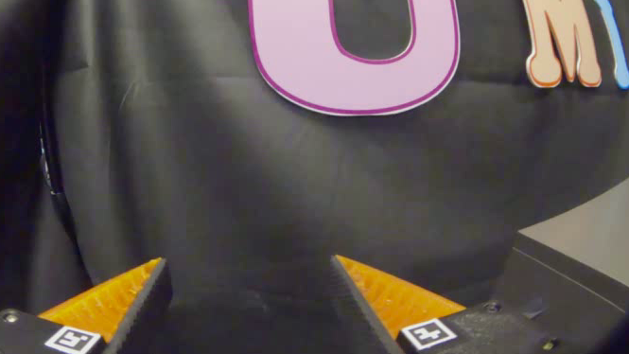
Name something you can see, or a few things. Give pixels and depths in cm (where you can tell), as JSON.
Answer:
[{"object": "grey flat-topped block", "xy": [606, 230]}, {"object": "black cloth wall", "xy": [171, 145], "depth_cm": 29.0}, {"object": "thin dark cable", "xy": [50, 163]}]

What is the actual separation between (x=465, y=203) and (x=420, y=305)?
0.911 ft

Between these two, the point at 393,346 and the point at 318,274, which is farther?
the point at 318,274

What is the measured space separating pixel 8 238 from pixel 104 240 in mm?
129

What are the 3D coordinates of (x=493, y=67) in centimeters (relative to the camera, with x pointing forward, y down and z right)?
(30.4, -13.5, 22.1)

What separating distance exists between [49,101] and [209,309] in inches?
13.75

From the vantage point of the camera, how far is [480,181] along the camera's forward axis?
0.342 meters

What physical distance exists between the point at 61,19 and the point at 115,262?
0.348 m

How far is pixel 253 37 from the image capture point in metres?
0.269

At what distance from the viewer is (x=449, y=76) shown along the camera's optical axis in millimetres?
300

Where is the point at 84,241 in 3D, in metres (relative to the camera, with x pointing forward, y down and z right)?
(0.301, 0.105, -0.276)

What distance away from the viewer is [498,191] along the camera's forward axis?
35.0cm

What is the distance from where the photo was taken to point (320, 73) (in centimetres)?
28.5

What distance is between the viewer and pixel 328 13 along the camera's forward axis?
26.8cm

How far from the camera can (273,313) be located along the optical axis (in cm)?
34.8

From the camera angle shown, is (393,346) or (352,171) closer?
(393,346)

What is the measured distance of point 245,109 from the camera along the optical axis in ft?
0.954
